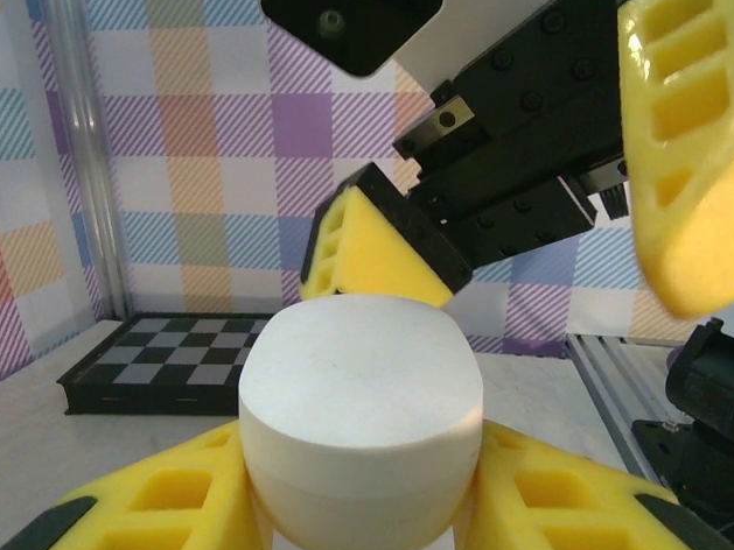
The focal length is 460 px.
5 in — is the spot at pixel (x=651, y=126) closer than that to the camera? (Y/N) Y
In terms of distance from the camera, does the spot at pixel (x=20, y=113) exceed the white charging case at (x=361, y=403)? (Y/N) Y
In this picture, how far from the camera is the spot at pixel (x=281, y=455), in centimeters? Looks like 6.1 cm.
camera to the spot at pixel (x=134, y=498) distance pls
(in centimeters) Around 6.1 cm.
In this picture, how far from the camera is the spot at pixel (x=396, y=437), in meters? Around 0.058 m.
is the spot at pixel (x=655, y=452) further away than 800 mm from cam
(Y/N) N
